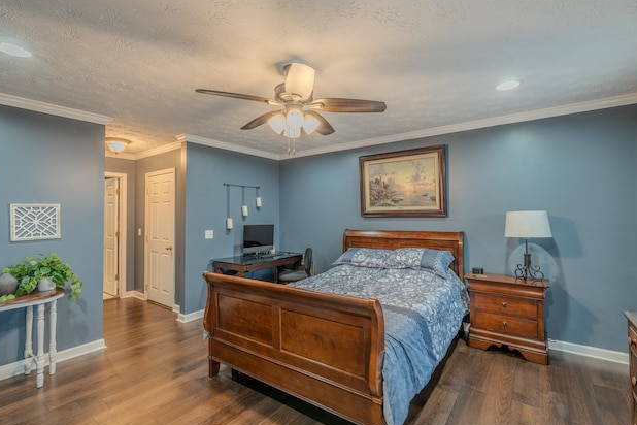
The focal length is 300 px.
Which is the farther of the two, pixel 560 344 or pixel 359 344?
pixel 560 344

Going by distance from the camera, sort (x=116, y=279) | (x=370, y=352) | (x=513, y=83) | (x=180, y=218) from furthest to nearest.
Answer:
(x=116, y=279) → (x=180, y=218) → (x=513, y=83) → (x=370, y=352)

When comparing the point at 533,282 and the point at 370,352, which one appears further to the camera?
the point at 533,282

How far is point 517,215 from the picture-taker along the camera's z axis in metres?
2.92

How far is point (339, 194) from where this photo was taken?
4.70 m

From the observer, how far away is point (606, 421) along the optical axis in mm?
1992

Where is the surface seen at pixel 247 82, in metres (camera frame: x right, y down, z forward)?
(-0.56, -1.04, 2.40)

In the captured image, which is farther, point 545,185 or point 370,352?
point 545,185

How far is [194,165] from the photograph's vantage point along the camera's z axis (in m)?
4.19

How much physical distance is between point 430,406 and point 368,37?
2559mm

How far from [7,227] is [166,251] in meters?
1.94

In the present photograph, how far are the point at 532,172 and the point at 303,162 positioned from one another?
3.24m

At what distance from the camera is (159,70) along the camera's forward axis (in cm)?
224

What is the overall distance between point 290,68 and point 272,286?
152 cm

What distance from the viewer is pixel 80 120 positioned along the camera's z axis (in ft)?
10.3

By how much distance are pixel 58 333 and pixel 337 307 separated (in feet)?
9.81

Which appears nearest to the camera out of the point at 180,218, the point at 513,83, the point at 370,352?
the point at 370,352

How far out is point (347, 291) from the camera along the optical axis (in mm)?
2929

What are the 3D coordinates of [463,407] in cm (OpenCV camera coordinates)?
(105, 142, 215)

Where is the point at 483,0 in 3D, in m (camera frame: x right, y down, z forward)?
(0.84, -1.08, 1.52)

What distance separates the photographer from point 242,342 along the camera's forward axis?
2.39 m

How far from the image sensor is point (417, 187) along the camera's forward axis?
3924 millimetres

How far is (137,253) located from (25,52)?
151 inches
